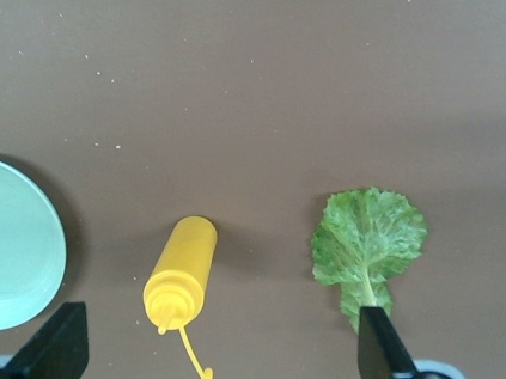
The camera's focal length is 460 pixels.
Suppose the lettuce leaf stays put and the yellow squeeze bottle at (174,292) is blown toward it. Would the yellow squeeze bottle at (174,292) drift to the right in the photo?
yes
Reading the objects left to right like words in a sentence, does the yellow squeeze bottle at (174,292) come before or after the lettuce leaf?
before
